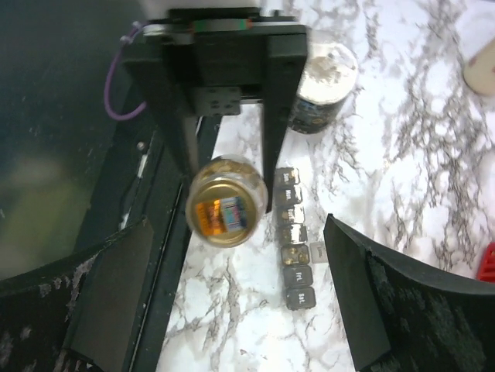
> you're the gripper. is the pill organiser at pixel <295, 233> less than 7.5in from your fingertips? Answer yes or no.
No
